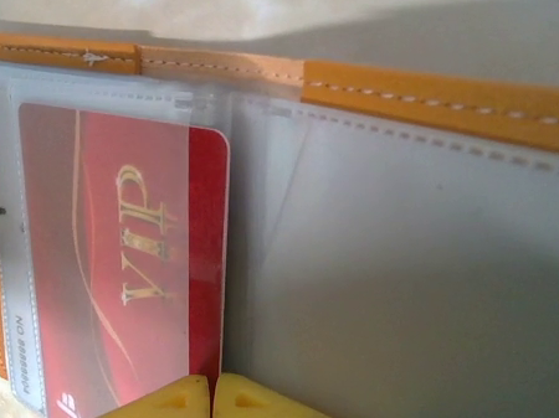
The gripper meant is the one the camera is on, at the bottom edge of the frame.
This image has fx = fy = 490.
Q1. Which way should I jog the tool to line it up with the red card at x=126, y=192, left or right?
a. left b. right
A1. a

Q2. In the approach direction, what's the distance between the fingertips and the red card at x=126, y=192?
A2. 1.5 centimetres

